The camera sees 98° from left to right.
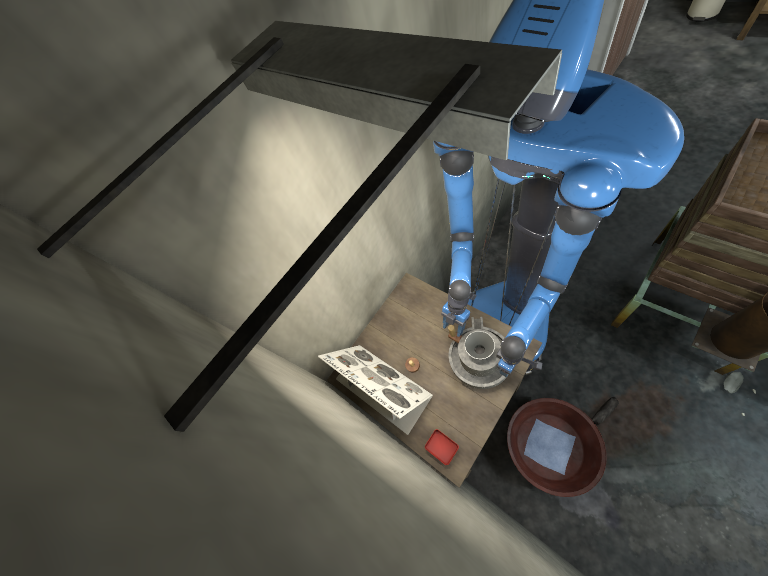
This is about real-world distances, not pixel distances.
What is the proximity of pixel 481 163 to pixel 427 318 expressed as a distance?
98.2cm

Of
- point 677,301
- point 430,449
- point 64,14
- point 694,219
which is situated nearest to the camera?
point 64,14

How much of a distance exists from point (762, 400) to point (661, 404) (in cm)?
46.8

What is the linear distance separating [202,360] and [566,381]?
2.14 metres

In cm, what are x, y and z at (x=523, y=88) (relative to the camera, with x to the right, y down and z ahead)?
(15.1, -21.6, 36.1)

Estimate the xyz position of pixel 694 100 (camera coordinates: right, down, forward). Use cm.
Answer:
(258.2, -155.9, 277.0)

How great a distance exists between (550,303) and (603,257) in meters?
1.56

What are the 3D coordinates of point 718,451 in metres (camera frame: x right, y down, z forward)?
(1.735, 0.848, 1.728)

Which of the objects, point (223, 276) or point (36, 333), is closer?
point (36, 333)

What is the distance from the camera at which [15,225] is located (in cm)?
47.6

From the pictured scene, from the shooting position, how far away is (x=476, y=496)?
1.52m

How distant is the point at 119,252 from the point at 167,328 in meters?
0.28

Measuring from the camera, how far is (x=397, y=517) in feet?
1.49

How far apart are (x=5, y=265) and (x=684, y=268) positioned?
90.00 inches

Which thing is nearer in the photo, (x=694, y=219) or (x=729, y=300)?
(x=694, y=219)

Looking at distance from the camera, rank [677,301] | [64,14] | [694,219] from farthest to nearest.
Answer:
[677,301] > [694,219] > [64,14]

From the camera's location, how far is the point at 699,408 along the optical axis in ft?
6.00

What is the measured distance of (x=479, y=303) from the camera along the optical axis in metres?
2.15

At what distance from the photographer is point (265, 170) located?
858 mm

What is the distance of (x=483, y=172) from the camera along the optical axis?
6.544 ft

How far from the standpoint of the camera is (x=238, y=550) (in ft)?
0.64

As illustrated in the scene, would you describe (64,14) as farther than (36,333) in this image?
Yes

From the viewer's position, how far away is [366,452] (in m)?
0.71
